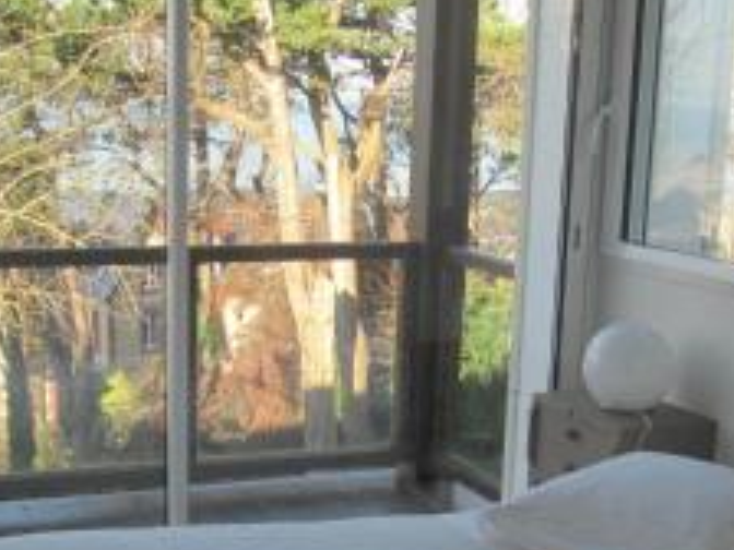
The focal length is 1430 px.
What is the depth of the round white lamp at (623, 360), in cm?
378.7
